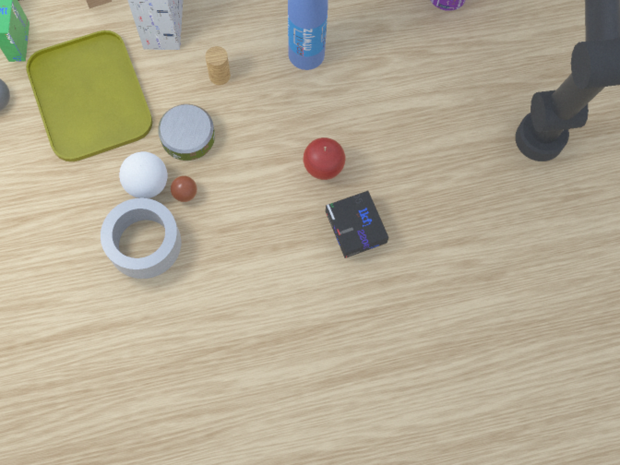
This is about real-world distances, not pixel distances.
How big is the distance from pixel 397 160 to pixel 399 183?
0.129 feet

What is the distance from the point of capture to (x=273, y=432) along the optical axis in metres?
1.082

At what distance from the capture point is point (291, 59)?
1273 mm

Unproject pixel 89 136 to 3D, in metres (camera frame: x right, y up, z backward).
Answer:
(-0.346, 0.151, -1.226)

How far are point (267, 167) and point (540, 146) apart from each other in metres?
0.423

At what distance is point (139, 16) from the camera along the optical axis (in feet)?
3.925

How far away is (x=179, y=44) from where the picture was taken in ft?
4.195

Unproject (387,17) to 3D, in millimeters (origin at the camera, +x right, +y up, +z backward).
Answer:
(130, 361, -1314)

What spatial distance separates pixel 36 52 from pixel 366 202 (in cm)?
58.9

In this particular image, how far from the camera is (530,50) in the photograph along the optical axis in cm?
129.8

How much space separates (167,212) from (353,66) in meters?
0.397

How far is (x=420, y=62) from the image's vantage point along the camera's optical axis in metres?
1.286

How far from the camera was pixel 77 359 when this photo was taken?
111.1cm

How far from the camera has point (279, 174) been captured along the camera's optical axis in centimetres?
121.3

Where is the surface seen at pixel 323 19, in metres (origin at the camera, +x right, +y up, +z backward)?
(0.020, 0.317, -1.165)

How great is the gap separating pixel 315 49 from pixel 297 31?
53mm

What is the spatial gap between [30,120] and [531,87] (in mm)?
807

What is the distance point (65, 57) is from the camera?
127.2 centimetres
